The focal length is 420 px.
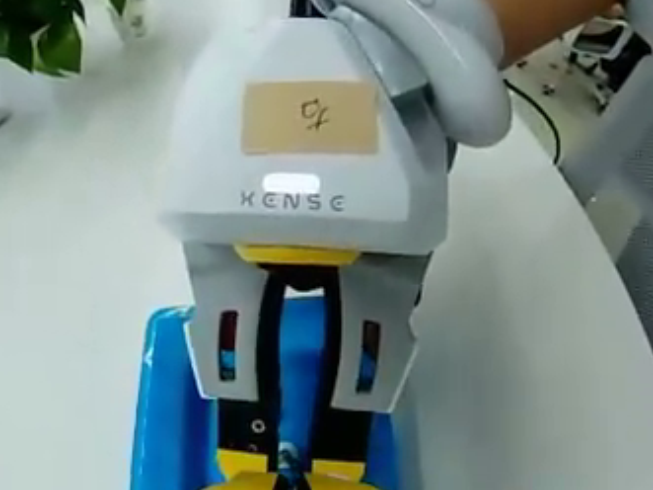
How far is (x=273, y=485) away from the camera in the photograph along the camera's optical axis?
10.2cm

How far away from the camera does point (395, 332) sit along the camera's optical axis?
141 mm

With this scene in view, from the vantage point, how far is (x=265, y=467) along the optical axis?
0.464 ft

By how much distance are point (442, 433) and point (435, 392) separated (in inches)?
1.04

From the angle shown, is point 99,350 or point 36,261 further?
point 36,261

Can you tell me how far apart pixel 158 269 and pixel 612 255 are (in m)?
0.423

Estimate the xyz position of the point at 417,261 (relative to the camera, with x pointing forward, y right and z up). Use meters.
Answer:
(0.138, 0.031, -0.005)

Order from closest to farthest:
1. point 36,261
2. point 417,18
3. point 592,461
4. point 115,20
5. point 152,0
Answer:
point 417,18, point 592,461, point 36,261, point 115,20, point 152,0

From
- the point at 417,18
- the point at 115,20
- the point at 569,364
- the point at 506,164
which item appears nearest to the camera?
the point at 417,18

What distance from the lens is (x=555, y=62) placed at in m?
2.231

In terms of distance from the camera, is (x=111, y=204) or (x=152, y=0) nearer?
(x=111, y=204)

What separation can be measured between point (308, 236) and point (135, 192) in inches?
12.95

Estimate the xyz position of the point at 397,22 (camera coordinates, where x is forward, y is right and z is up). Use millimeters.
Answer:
(70, 14, 42)

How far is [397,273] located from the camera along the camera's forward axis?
13.9 cm

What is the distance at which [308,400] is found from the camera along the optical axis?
228 mm

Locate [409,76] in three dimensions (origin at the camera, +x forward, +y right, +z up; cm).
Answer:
(7.7, 1.7, 3.4)

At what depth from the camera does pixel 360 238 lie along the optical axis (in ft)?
0.246

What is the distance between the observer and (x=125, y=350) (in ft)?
0.821

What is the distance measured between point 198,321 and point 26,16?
474mm

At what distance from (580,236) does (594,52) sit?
208.6 centimetres

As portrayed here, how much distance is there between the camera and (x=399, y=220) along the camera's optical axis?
0.234 feet

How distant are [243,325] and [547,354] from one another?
214 mm

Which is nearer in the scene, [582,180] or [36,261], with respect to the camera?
[36,261]
